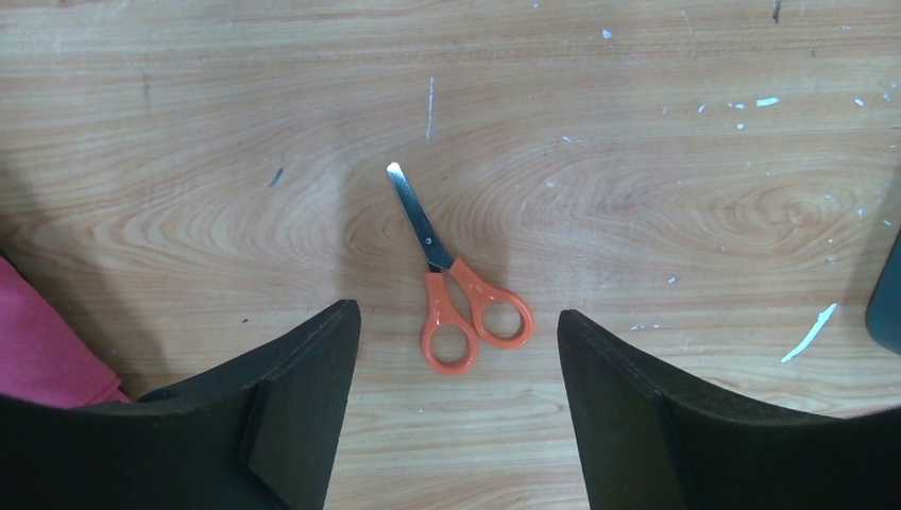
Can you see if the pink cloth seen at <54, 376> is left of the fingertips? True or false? True
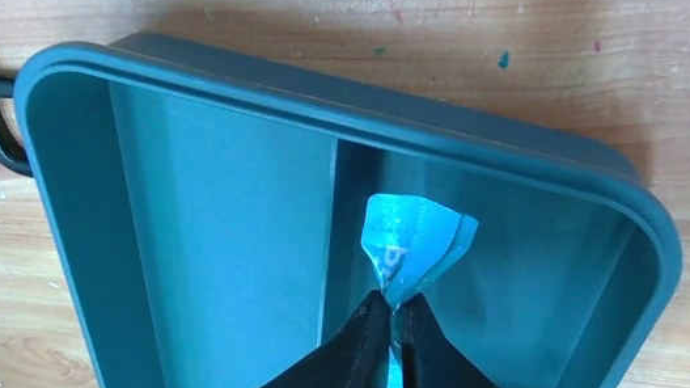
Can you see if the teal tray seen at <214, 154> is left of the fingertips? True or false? True
